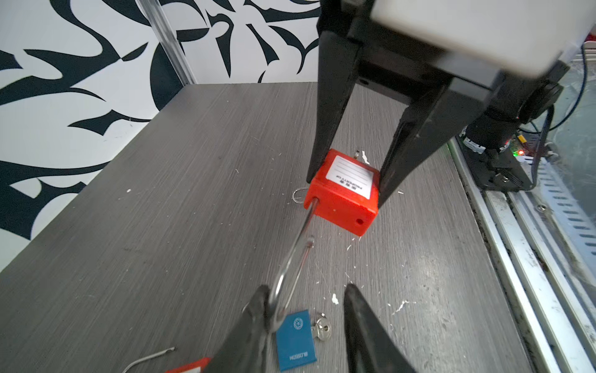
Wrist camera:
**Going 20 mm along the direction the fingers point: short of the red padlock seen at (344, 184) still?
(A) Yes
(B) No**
A

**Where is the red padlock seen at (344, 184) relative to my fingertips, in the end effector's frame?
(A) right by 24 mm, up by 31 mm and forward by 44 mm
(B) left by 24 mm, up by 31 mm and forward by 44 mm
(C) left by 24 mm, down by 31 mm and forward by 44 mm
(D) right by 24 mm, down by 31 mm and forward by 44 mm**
A

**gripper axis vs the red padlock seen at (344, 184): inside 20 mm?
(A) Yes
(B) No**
B

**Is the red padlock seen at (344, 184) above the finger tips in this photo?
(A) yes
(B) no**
A

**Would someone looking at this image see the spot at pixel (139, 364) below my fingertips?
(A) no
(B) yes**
B

